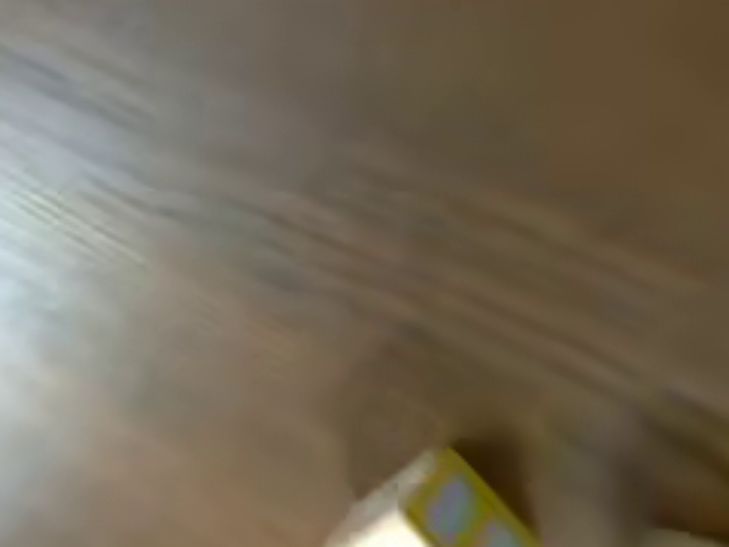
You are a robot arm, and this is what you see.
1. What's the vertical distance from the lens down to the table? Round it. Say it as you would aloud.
seventeen centimetres
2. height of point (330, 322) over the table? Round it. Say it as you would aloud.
zero centimetres
